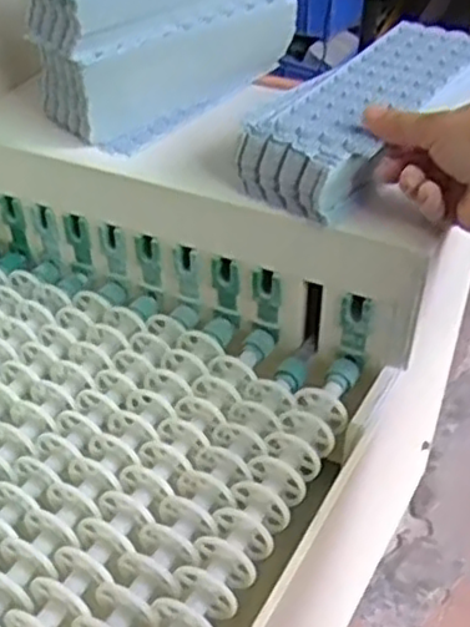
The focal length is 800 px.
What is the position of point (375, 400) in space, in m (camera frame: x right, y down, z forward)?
(0.096, 0.060, 0.551)

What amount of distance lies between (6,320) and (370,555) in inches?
16.88

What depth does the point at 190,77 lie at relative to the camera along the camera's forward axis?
679 millimetres

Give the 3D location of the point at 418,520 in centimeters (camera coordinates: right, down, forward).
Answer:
(36.7, 41.5, 159.0)

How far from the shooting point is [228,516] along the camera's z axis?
48.2 centimetres

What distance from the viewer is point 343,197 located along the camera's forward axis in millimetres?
546

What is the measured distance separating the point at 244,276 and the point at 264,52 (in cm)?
21.9

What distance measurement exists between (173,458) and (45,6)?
344 millimetres

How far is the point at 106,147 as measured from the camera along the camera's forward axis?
25.39 inches

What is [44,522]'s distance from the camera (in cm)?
48.8

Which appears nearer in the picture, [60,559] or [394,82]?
[60,559]

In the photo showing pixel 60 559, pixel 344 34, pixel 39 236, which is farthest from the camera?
pixel 344 34

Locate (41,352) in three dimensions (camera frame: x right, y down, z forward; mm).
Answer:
(-148, 29, 602)

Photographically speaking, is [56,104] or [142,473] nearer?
[142,473]

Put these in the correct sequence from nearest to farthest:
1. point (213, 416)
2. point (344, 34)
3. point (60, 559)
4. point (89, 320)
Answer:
point (60, 559) < point (213, 416) < point (89, 320) < point (344, 34)

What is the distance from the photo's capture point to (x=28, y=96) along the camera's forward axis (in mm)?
732

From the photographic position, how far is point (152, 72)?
2.122ft

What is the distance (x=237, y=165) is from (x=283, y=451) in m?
0.208

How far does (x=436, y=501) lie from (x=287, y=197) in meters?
1.229

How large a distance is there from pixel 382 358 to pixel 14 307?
30.1cm

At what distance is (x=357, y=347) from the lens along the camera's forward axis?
594 millimetres

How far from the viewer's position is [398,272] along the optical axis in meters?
0.541
